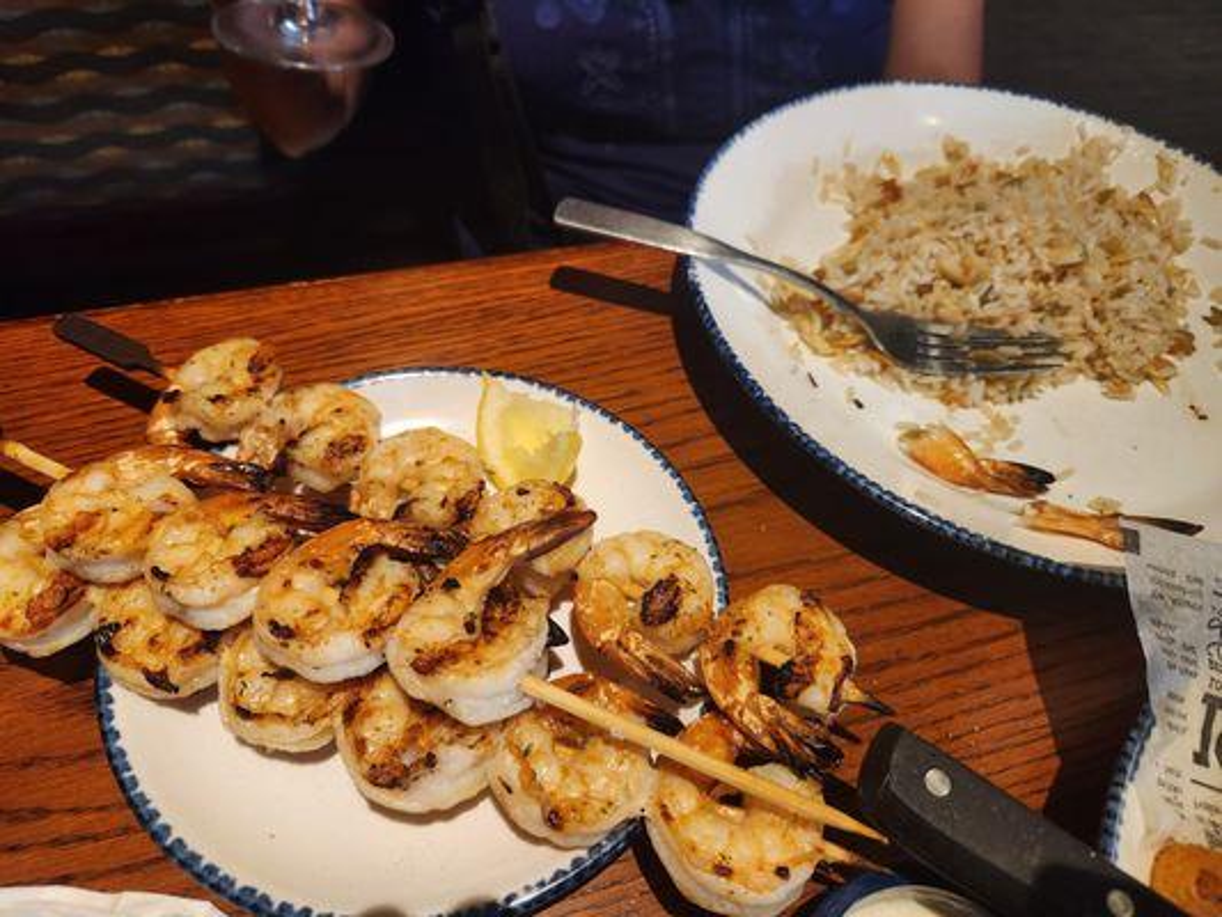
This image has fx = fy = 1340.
From this vantage point, how far off is the grilled shrimp near (127, 505)?
15.5 inches.
Which is closer: the lemon wedge, the wooden skewer near (695, 757)?
The wooden skewer.
If you measured straight from the wooden skewer near (695, 757) to the metal fork near (881, 326) with a ruler, what would you get?
8.6 inches.
Say the depth of the surface at (881, 157).
23.0 inches.
I want to know how far the metal fork is from the camera.
19.9 inches.
The surface at (948, 51) is how far from the grilled shrimp near (127, 505)?
18.2 inches.
Measure the surface at (881, 157) to the lemon wedge near (526, 436), straight line.
9.2 inches.
Which is nearer to us in this shot, the surface at (512, 776) or the surface at (948, 51)?
The surface at (512, 776).
